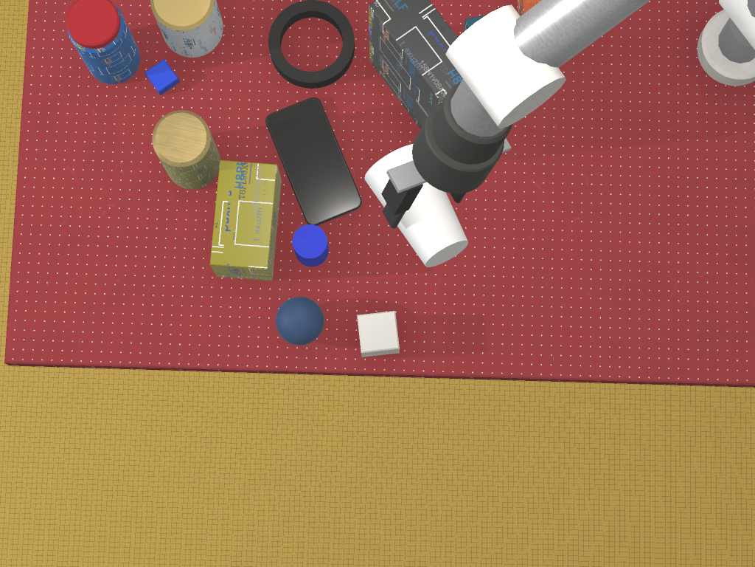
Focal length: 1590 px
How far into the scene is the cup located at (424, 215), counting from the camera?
about 1.50m
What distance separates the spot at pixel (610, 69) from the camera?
about 1.93m
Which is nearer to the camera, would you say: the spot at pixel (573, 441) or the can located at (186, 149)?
the can located at (186, 149)
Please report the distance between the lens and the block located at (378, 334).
about 1.83m
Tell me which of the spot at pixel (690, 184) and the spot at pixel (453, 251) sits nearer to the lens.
the spot at pixel (453, 251)
